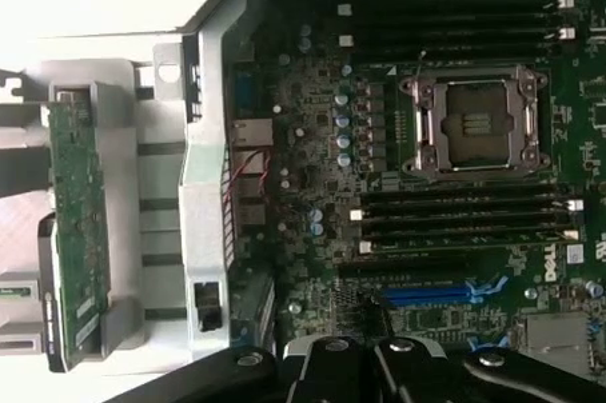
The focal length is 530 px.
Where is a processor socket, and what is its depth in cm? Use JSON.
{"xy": [477, 115], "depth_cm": 35.9}
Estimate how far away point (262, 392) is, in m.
0.095
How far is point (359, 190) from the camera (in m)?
0.360
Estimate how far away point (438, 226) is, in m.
0.359
